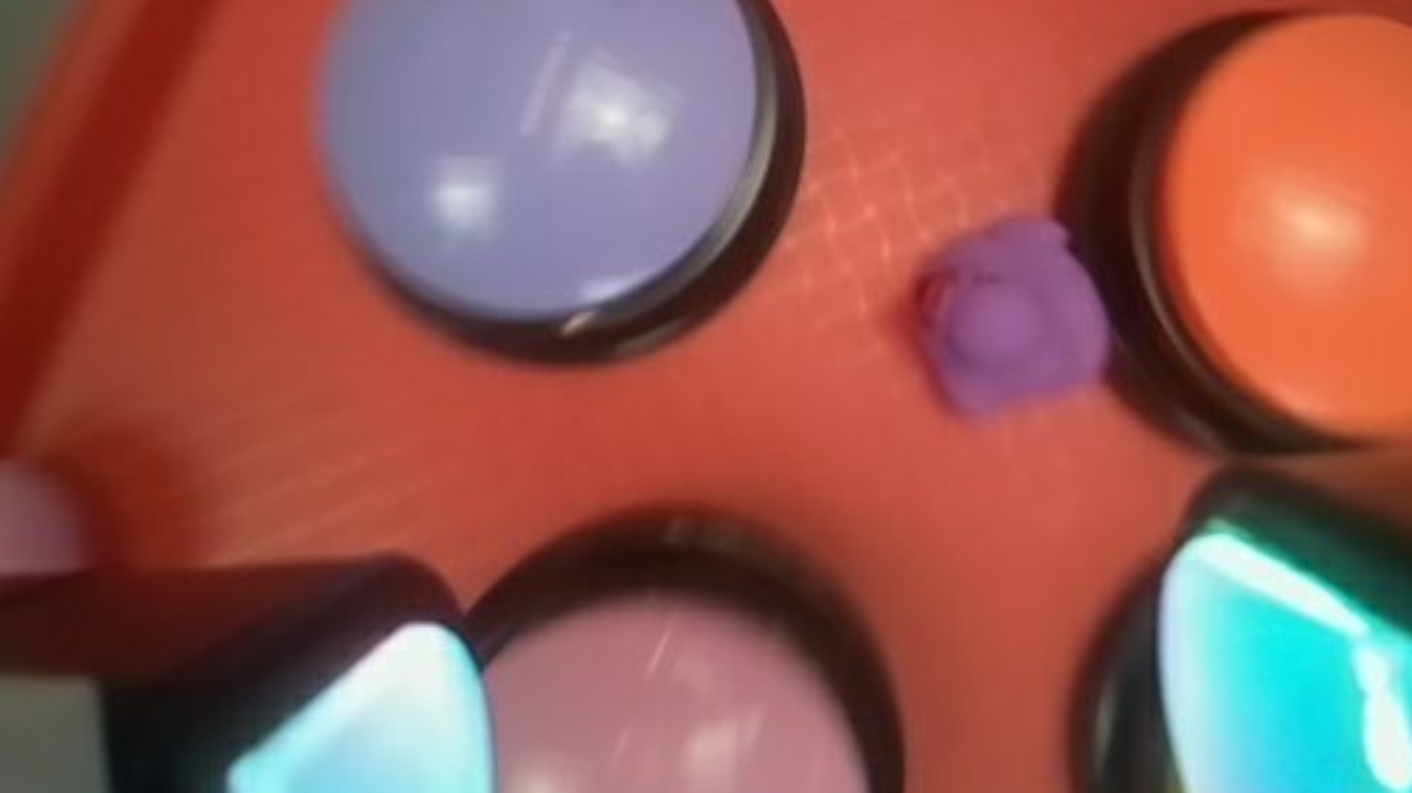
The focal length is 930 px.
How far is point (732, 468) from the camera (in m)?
0.175
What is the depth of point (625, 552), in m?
0.158
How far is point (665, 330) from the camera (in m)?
0.163
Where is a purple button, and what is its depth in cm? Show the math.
Location: (538, 116)
Edges: (322, 113), (777, 113)
Apparent size = 777 - 322 = 455 px
Actual size ≈ 7.3 cm
Distance = focal length * actual size / apparent size = 930 * 7.3 / 455 = 14.9 cm
